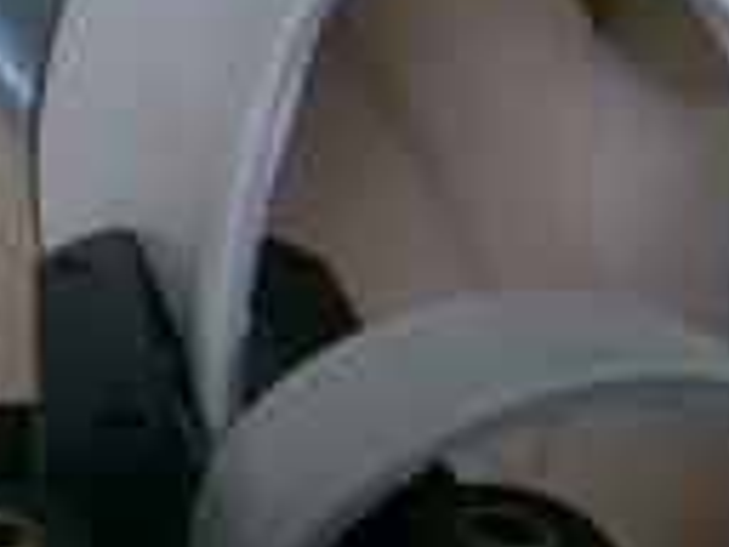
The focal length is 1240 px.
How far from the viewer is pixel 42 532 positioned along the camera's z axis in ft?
0.222

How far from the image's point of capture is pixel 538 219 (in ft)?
0.566

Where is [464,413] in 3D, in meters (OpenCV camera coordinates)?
(0.005, 0.008, 0.079)

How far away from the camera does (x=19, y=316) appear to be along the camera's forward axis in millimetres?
163

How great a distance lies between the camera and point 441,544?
0.237 feet

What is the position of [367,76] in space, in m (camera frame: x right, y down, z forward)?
(0.000, -0.026, 0.167)

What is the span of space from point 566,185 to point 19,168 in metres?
0.073

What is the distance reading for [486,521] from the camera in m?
0.076

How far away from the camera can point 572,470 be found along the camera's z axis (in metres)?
0.137

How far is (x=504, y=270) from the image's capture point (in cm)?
17.2

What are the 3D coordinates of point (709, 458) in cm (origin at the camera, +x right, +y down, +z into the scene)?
(3.4, 1.9, 13.9)

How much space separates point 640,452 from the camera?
13.8cm

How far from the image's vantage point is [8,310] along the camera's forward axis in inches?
6.39
